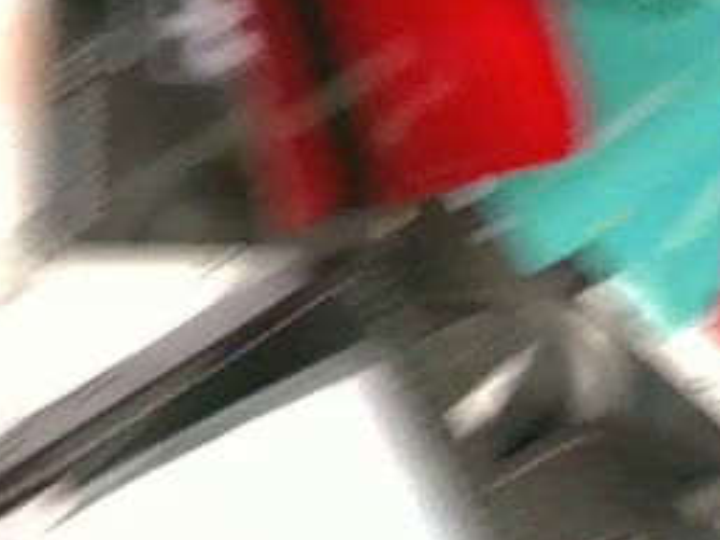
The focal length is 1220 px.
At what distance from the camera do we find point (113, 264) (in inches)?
6.86

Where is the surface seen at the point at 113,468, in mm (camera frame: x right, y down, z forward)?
(-35, 28, 174)

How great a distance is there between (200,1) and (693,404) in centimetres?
10.8

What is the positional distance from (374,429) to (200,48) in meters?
0.064

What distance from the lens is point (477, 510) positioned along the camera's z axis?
0.196 meters

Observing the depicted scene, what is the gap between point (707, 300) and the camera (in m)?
0.212

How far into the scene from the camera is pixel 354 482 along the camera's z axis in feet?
0.618

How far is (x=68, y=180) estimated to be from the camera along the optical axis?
6.76 inches

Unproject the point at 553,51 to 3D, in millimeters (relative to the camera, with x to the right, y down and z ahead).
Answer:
(32, -36, 200)

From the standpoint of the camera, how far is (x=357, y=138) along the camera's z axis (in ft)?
0.616

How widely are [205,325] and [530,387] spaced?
0.182ft

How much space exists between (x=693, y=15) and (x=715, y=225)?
3.7cm

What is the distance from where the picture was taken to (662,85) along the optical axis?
0.208 meters

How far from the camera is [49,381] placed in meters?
0.171

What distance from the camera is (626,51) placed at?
0.673ft

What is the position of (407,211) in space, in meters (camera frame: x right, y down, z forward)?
(0.007, -0.009, 0.191)

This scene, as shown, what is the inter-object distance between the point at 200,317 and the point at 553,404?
2.41 inches

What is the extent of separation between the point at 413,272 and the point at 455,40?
0.038 meters
